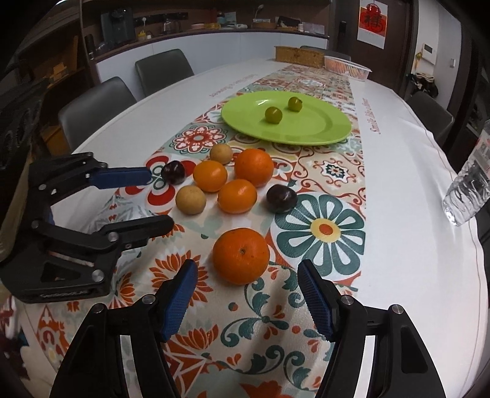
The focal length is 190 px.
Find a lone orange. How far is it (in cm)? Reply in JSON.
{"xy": [241, 255], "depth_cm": 12.0}
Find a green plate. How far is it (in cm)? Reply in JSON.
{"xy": [322, 129], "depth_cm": 26.5}
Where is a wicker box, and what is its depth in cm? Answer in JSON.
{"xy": [300, 57], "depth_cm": 70.5}
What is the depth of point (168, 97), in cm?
42.3
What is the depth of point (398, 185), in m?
0.201
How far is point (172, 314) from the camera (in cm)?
7.3
